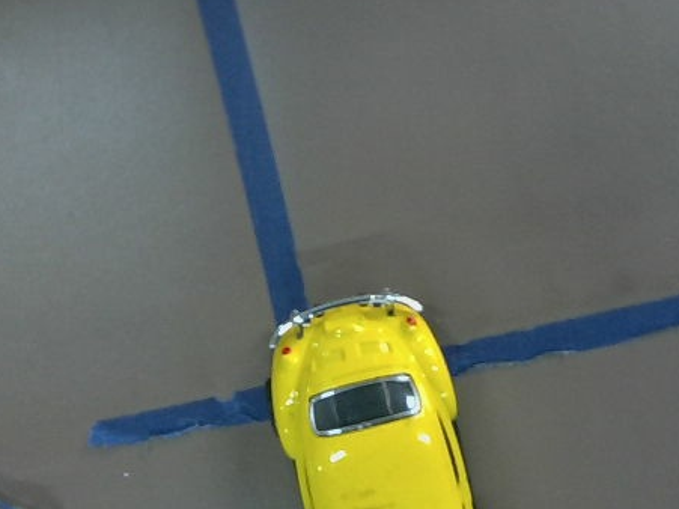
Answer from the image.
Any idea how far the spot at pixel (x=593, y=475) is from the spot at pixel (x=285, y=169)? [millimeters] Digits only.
124
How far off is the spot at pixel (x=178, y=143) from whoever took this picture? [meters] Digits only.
0.193
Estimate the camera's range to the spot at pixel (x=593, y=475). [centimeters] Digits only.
19.5
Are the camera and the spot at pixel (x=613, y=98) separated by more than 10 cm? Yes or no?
yes
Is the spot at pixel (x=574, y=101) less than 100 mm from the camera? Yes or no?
no
